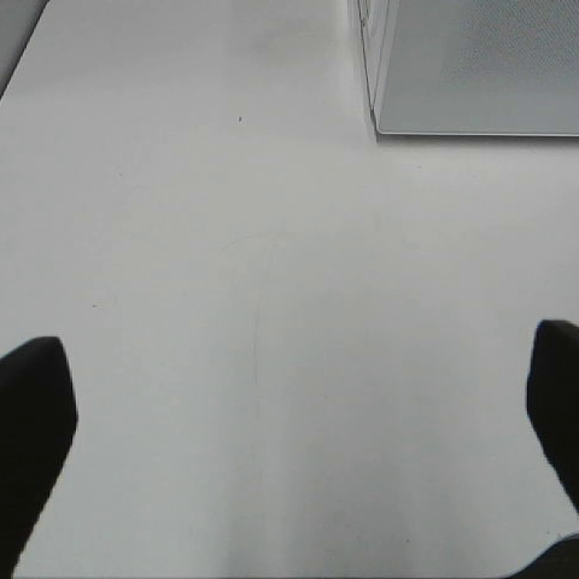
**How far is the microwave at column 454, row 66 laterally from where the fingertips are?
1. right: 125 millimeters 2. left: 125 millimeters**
1

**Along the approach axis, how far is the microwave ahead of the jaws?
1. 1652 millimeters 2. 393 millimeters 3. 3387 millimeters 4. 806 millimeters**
2

